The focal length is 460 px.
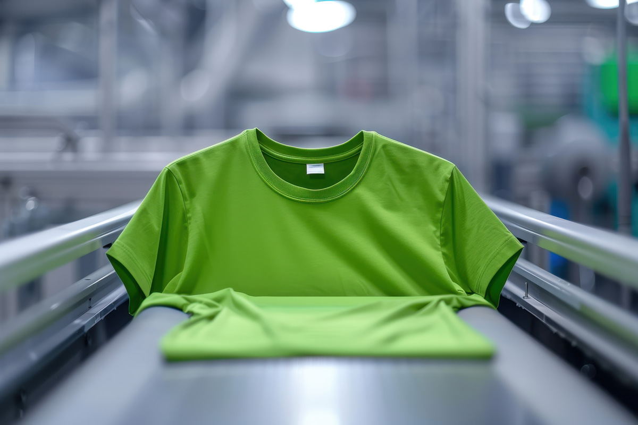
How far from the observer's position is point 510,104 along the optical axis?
2.04 m

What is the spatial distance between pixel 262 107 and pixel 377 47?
4.30 ft

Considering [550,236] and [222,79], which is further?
[222,79]

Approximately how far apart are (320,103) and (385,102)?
61cm

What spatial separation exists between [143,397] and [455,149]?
62.2 inches

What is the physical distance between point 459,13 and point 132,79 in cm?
330

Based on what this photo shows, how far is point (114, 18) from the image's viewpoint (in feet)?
6.86

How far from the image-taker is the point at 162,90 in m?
3.43

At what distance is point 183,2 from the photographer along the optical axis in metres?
3.46

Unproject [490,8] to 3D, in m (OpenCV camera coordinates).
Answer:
(0.67, -0.79, 1.77)

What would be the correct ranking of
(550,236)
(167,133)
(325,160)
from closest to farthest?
(550,236), (325,160), (167,133)

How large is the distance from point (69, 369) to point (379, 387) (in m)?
0.61

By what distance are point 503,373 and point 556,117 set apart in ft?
5.87

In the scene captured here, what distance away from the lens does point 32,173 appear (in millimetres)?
1779

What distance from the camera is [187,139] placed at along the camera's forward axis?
2996 millimetres

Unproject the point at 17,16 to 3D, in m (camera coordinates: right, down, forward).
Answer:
(-3.05, -1.98, 4.61)

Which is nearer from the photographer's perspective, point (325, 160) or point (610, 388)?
point (610, 388)

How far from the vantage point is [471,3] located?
171 cm

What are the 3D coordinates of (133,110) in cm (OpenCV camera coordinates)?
(-167, -92, 410)

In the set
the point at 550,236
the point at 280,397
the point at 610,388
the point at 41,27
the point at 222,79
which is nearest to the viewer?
the point at 280,397

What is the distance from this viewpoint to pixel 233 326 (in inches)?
29.1

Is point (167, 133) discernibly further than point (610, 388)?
Yes

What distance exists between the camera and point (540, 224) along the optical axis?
87 cm
